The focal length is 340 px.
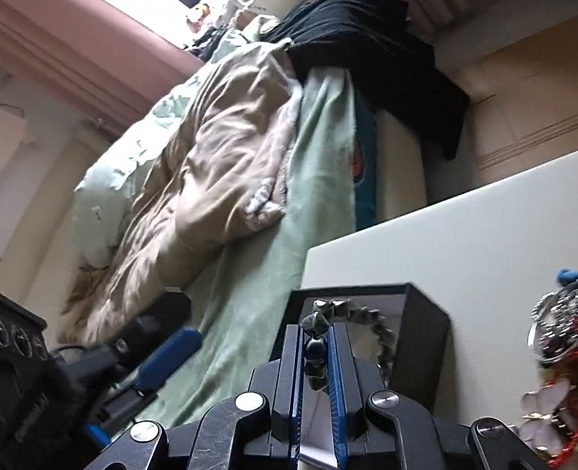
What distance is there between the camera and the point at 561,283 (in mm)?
149

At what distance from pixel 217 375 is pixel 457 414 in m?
0.282

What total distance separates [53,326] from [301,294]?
2.015m

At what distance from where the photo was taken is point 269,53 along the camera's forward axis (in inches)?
25.62

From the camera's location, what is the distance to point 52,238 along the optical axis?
1.828 meters

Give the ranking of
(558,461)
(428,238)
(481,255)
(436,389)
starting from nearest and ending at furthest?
(558,461) → (436,389) → (481,255) → (428,238)

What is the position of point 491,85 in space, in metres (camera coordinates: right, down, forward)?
(0.615, -0.472, 0.846)

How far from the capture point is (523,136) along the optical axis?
0.688 metres

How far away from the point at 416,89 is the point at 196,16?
207.6cm

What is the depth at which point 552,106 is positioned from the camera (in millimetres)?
638

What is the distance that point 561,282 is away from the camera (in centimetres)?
14.8

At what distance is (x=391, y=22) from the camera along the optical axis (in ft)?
2.789

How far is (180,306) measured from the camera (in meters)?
0.147

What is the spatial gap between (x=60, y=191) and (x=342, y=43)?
2.142 meters

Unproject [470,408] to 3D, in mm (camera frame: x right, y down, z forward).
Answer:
(106, 102, 160)

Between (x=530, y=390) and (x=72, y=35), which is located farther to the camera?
(x=72, y=35)

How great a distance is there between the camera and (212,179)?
1.823 feet

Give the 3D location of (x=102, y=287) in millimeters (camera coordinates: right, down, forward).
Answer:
(-827, 220, 1330)

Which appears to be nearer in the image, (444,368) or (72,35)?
(444,368)

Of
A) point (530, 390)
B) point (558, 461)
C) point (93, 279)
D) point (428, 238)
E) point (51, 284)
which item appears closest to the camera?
point (558, 461)

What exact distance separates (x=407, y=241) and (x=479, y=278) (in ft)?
0.249

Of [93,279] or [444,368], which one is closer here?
[444,368]

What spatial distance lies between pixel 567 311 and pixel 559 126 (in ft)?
2.482
